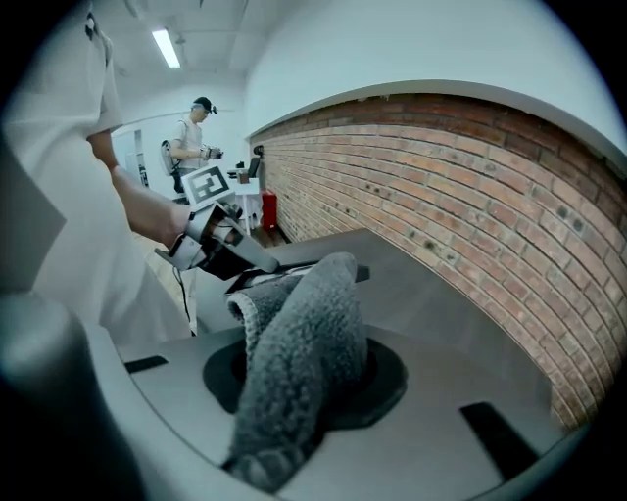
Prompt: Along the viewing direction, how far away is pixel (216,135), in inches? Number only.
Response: 93.6

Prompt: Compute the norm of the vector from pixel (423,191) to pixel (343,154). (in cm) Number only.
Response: 54.4

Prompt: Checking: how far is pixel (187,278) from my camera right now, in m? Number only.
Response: 1.262

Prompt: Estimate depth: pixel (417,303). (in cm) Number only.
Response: 38.8

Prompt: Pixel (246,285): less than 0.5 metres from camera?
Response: Yes

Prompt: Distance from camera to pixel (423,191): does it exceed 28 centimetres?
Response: Yes

